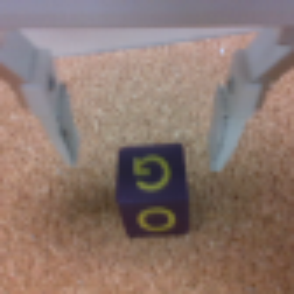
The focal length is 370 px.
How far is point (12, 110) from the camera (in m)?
0.277
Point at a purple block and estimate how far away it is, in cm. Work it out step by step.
Position in the image: (152, 194)
Edges: (148, 149), (155, 233)
Apparent size = √((155 − 148)² + (233 − 149)²) = 84 px
Actual size ≈ 4.3 cm
Distance = focal length × actual size ÷ apparent size = 370 × 4.3 ÷ 84 = 18.9 cm
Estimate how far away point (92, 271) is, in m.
0.189
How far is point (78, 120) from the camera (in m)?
0.264
